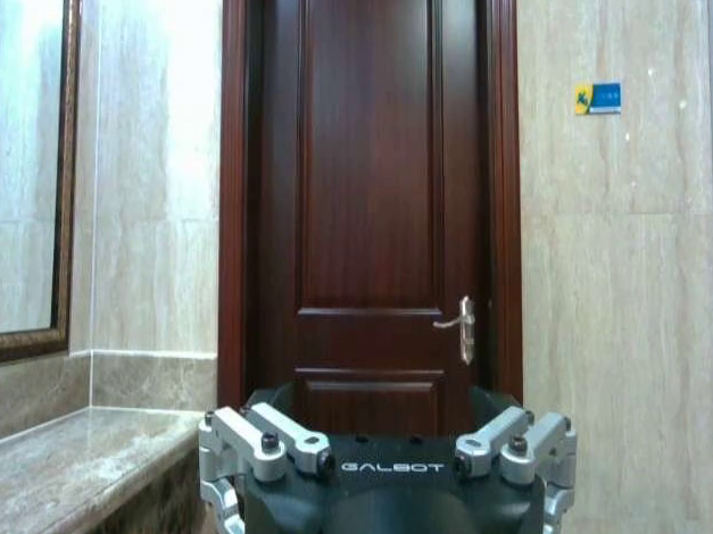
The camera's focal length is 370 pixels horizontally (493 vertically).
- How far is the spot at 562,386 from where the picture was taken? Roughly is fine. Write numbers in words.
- Thirty-seven inches
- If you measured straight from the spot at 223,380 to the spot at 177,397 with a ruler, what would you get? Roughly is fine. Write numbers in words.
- Five inches
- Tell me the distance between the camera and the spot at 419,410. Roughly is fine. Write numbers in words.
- Forty-two inches
